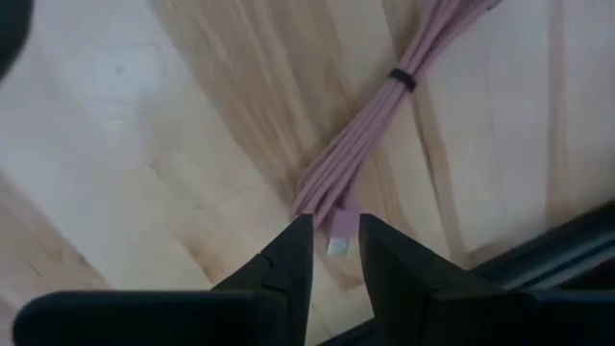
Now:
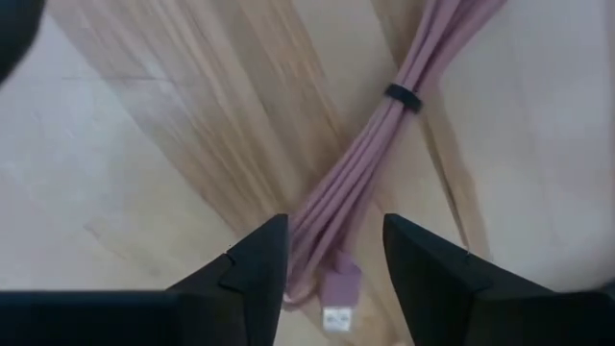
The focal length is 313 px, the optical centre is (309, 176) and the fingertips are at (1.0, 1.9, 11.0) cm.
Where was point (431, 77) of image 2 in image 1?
[427, 65]
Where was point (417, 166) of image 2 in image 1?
[405, 133]
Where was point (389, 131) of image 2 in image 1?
[391, 106]
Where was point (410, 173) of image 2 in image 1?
[400, 138]
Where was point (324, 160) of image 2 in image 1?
[337, 120]
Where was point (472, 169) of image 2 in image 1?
[446, 141]
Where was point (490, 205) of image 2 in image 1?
[457, 168]
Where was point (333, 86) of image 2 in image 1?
[349, 65]
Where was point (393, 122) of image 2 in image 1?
[395, 99]
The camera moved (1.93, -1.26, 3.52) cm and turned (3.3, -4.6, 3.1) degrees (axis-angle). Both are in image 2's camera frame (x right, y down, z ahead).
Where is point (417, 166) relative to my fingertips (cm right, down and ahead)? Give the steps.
Same point in image 1: (405, 133)
Lens distortion: small
Without the rotation = (405, 133) rotated by (-3.3, 4.6, -3.1) degrees = (430, 144)
Parallax in y = 144 - 166 = -22 px
Pixels from centre = 144 - 176 = -32 px
Depth = (focal length * move down - pixels from centre * move ahead) / parallax = (313 * (-1.26) - (-32) * 3.52) / (-22) = (-394.38 - (-112.64)) / (-22) = -281.74 / (-22) = 12.8 cm
Right of the camera = (x - centre x) * depth / focal length = (417 - 309) * 12.8 / 313 = 4.4 cm
Down from the camera = (y - centre y) * depth / focal length = (166 - 176) * 12.8 / 313 = -0.4 cm
Offset = (right, down, depth) - fingertips = (4.4, -0.4, 12.8) - (1.0, 1.9, 11.0) = (3.4, -2.3, 1.8) cm
Between the fingers? no
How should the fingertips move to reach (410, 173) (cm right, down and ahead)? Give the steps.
Same point in image 1: (400, 138)
Lens distortion: small
Without the rotation = (400, 138) rotated by (-3.3, 4.6, -3.1) degrees = (426, 150)
Parallax in y = 150 - 173 = -23 px
Pixels from centre = 150 - 176 = -26 px
Depth = (focal length * move down - pixels from centre * move ahead) / parallax = (313 * (-1.26) - (-26) * 3.52) / (-23) = (-394.38 - (-91.52)) / (-23) = -302.86 / (-23) = 13.2 cm
Right of the camera = (x - centre x) * depth / focal length = (410 - 309) * 13.2 / 313 = 4.3 cm
Down from the camera = (y - centre y) * depth / focal length = (173 - 176) * 13.2 / 313 = -0.1 cm
Offset = (right, down, depth) - fingertips = (4.3, -0.1, 13.2) - (1.0, 1.9, 11.0) = (3.3, -2.0, 2.2) cm
Between the fingers? no
